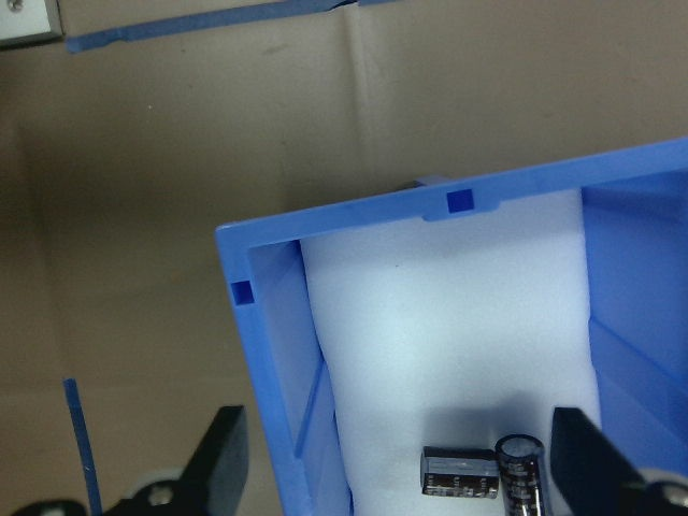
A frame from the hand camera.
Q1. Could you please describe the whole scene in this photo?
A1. A blue plastic bin with a white lining sits on a brown, cardboard-like surface marked with strips of blue tape. Two small dark cylindrical parts with printed markings rest inside the bin. Two dark gripper fingers reach in from the bottom of the view.

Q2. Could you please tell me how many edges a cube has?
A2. A cube has twelve edges.

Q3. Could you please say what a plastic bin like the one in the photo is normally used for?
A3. Storing and carrying items.

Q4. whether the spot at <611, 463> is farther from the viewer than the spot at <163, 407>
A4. nope

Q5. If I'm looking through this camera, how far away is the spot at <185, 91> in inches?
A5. About 13.1 inches from the camera.

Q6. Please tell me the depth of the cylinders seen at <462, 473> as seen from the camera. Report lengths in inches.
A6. The camera is 12.6 inches from the cylinders seen at <462, 473>.

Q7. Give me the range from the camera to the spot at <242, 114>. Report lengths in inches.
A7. Estimated at 13.1 inches.

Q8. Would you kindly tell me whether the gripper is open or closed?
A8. The gripper is open.

